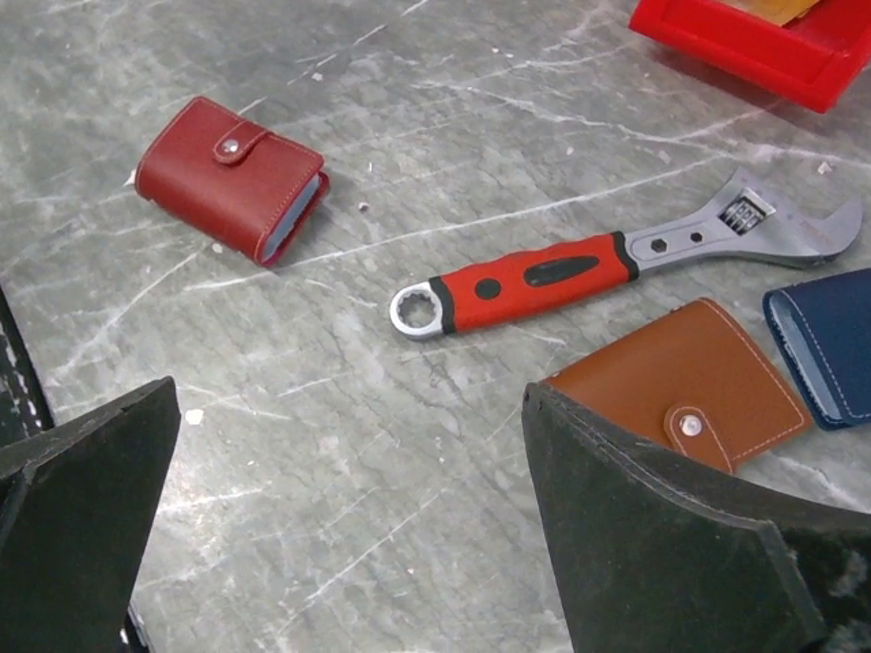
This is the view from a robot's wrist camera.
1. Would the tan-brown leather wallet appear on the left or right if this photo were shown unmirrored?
Right
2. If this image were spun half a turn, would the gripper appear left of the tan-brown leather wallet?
No
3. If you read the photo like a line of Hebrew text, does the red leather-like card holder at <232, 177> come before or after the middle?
After
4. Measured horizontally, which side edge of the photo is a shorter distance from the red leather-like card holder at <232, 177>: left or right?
Left
